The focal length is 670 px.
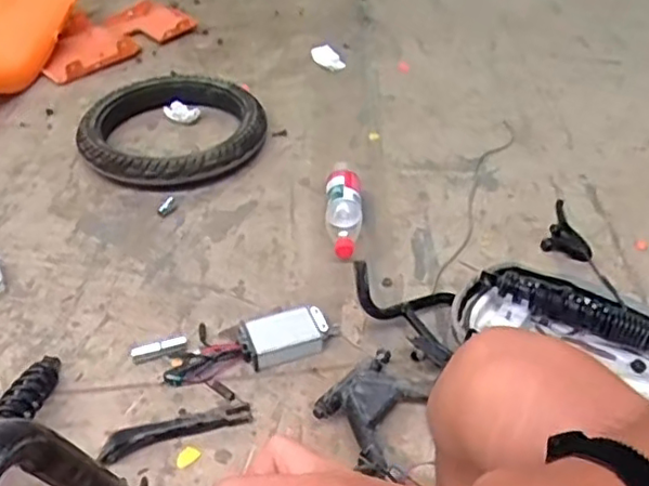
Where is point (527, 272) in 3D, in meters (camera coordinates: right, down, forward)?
(0.317, 0.046, 1.043)

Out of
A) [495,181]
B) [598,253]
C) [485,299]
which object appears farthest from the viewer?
[495,181]

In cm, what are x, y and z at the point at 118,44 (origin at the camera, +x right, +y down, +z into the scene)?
(-44.6, -43.0, 147.8)

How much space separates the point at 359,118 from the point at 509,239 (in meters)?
0.39

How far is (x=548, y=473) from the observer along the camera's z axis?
0.30 m

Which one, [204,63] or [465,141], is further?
[204,63]

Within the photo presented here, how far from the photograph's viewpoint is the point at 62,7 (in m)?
1.49

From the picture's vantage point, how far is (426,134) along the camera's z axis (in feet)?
4.30

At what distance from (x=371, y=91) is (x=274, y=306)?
56.2cm

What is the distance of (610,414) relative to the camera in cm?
35.3

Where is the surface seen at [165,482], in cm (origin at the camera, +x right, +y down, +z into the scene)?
(-19.8, 29.8, 83.9)

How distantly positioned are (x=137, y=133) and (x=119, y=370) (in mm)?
536

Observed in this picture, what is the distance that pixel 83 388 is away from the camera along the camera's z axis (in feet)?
3.08

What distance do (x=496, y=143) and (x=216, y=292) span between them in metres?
0.60

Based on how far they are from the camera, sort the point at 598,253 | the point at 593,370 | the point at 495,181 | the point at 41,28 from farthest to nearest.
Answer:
the point at 41,28
the point at 495,181
the point at 598,253
the point at 593,370

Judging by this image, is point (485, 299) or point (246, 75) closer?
point (485, 299)

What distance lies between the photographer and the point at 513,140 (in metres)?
1.29

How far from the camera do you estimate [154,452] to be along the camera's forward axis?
862 mm

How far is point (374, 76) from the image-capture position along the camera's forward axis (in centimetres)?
142.4

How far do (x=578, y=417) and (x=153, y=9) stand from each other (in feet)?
4.95

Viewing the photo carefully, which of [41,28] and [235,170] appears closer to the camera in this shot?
[235,170]

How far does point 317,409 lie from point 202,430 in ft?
0.50

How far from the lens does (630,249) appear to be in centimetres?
111.0
